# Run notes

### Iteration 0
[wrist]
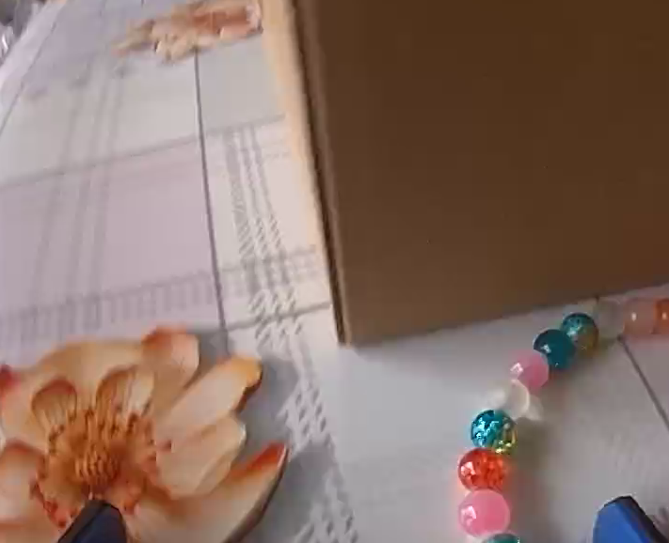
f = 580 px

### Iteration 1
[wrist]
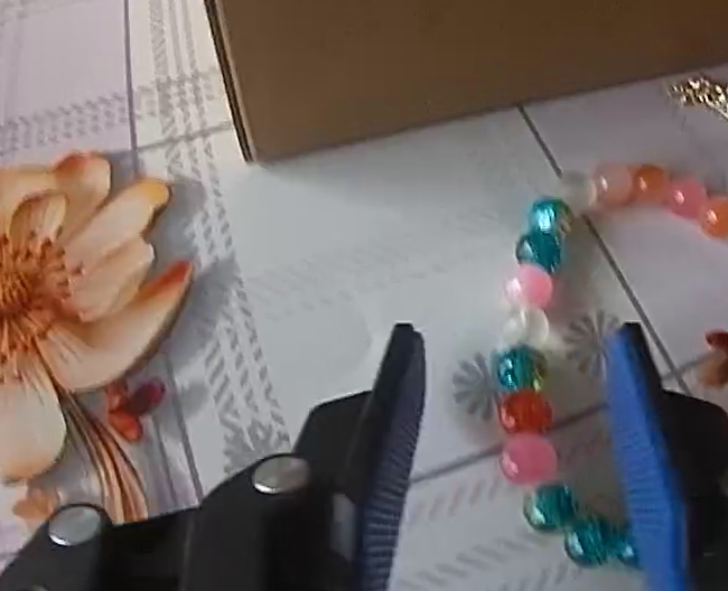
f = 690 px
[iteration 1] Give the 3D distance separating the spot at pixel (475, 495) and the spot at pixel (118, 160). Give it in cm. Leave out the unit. 11.6
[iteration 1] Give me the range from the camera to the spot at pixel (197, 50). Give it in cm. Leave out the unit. 18.5

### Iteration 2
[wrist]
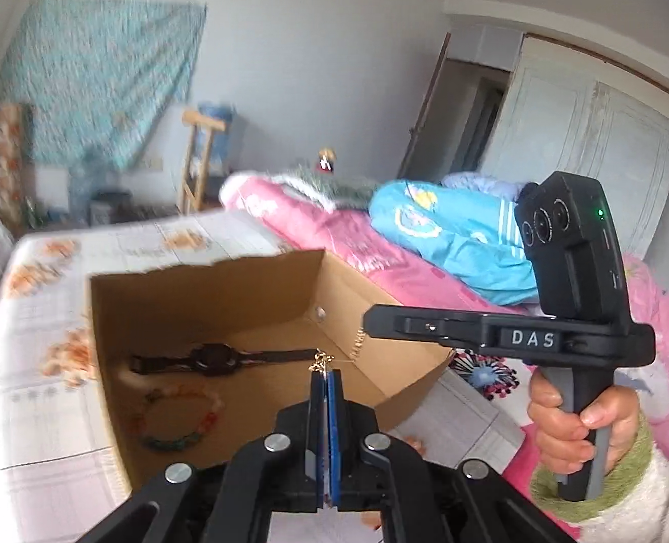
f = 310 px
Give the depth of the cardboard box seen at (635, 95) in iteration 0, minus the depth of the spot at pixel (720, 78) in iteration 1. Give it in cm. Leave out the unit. -7.2

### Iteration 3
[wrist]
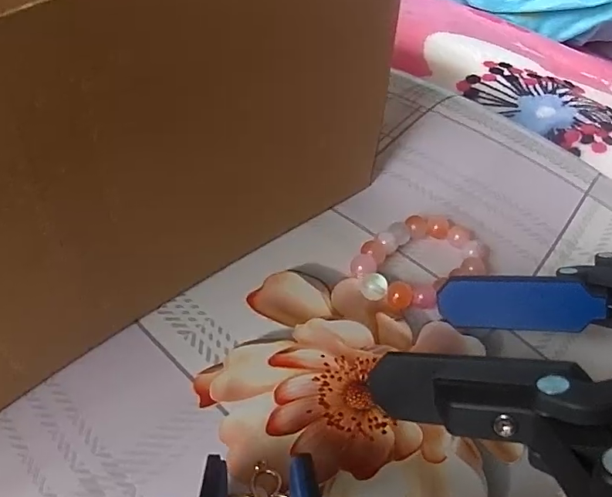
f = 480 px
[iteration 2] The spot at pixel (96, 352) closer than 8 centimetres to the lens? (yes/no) No.

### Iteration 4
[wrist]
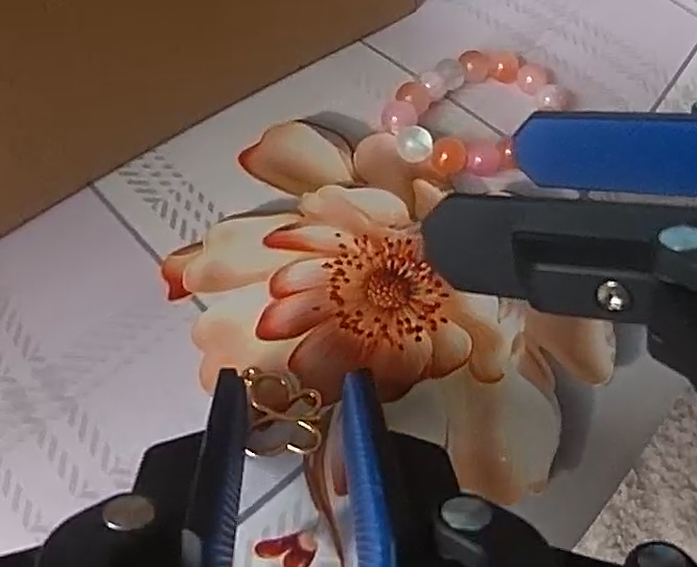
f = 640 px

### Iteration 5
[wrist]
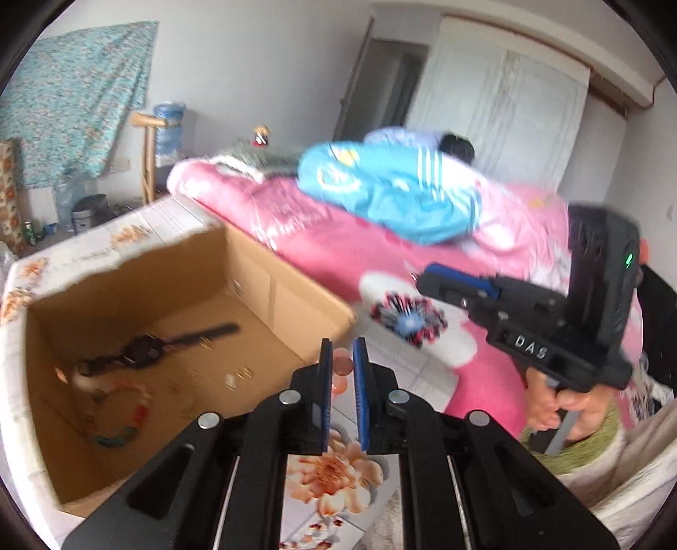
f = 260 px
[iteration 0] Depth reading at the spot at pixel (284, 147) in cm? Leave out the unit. 20.5
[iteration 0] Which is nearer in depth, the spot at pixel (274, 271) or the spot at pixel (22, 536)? spot at pixel (22, 536)
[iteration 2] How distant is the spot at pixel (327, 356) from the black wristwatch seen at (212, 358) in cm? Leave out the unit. 15.0
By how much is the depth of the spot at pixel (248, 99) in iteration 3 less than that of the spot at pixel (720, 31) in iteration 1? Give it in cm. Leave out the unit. 2.4
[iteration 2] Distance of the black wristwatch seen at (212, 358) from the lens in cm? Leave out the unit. 31.5
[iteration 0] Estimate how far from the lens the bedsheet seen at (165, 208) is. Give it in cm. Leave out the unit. 18.6
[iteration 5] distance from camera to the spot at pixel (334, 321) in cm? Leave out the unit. 24.6
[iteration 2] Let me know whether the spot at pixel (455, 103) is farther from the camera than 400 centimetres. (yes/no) No.
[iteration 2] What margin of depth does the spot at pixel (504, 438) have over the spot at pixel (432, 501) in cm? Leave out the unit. 25.5
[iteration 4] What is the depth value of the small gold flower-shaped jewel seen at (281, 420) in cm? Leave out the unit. 12.9
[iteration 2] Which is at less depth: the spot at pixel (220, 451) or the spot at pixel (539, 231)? spot at pixel (539, 231)
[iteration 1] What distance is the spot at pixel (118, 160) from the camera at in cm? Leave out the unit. 16.6
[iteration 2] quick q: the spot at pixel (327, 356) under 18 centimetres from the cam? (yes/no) No.
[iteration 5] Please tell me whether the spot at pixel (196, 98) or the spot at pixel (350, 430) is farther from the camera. spot at pixel (196, 98)
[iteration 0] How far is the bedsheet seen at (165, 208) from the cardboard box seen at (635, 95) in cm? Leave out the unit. 14.4
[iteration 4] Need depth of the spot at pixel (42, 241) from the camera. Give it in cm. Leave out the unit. 14.5
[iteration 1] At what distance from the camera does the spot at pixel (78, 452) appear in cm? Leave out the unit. 13.1
